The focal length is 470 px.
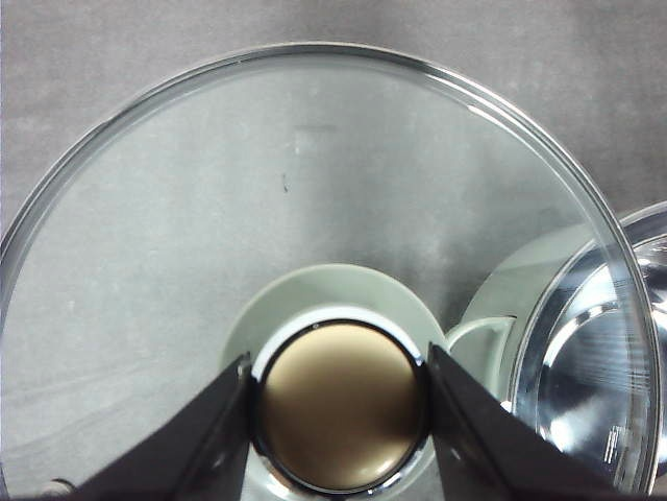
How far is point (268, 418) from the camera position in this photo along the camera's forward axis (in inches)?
3.63

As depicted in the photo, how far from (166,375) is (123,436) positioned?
5.4 cm

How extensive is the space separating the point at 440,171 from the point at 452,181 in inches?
0.51

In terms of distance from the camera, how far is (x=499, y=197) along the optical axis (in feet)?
1.271

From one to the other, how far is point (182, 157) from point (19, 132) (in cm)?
14.0

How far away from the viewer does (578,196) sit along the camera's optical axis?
0.174 m

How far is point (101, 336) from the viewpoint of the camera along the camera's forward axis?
37.1 centimetres

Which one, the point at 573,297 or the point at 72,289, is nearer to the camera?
the point at 573,297

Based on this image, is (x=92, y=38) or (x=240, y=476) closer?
(x=240, y=476)

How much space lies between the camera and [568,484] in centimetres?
6.2

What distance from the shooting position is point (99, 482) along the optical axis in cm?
6.3

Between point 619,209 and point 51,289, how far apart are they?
45.9 cm

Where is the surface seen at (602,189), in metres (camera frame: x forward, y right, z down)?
(0.389, 0.209, -0.049)

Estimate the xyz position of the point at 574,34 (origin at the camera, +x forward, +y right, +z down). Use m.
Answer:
(0.409, 0.196, -0.185)

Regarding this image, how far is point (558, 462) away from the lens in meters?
0.067

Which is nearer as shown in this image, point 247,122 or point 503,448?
point 503,448

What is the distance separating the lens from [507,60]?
40.6 centimetres

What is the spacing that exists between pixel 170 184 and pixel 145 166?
0.026m

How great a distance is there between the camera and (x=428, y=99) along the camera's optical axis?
1.316 feet

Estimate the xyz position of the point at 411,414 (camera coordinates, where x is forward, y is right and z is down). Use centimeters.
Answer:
(9.3, 1.3, 3.2)

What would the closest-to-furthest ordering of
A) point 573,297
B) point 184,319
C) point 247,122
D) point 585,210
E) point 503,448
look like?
point 503,448, point 585,210, point 573,297, point 184,319, point 247,122

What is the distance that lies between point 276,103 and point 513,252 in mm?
231

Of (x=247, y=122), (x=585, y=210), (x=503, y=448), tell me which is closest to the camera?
(x=503, y=448)
